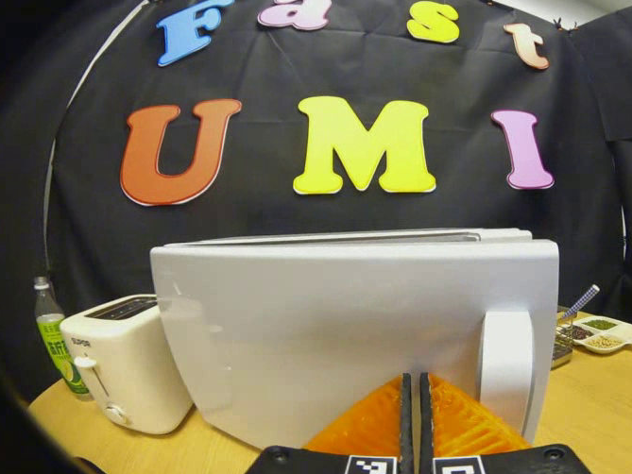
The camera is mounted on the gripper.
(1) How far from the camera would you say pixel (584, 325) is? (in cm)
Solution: 39.3 centimetres.
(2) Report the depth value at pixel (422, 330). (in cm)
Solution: 13.2 centimetres.
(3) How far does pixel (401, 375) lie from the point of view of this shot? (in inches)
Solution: 5.5 inches.
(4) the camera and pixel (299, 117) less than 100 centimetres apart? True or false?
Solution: True.
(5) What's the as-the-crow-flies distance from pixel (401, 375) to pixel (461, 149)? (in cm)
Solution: 72.0 centimetres.
